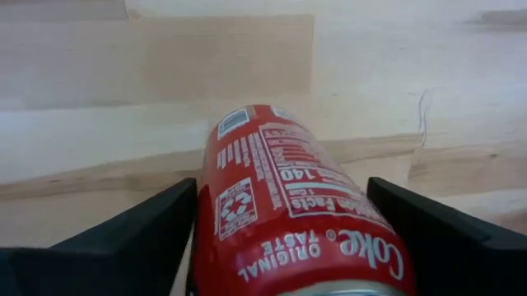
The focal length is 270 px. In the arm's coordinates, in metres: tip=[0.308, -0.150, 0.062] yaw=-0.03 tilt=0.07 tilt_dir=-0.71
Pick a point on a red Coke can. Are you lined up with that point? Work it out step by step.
Red Coke can: at (287, 205)
Where the gripper would land: (274, 134)
Gap right in the picture: about -0.007 m (measured in the arm's xy plane; from this camera angle, the point appears right of the landing spot)
Gap up in the picture: about 0.022 m (measured in the arm's xy plane; from this camera angle, the point appears below the landing spot)
Picture right, in the arm's axes = (cos(yaw), sin(yaw)) = (cos(-0.03), sin(-0.03)) = (1.000, -0.030)
Picture up, in the arm's axes = (-sin(yaw), cos(yaw)) = (0.030, 1.000)
Move = gap right * picture right + gap up * picture up = -0.007 * (1.000, -0.030) + 0.022 * (0.030, 1.000) = (-0.006, 0.022) m
New position = tip + move = (0.308, -0.150) + (-0.006, 0.022) = (0.302, -0.128) m
Length of the move = sqrt((-0.006)^2 + 0.022^2) = 0.023 m
Lined up (within 0.02 m)? 0.023 >= 0.02, so no
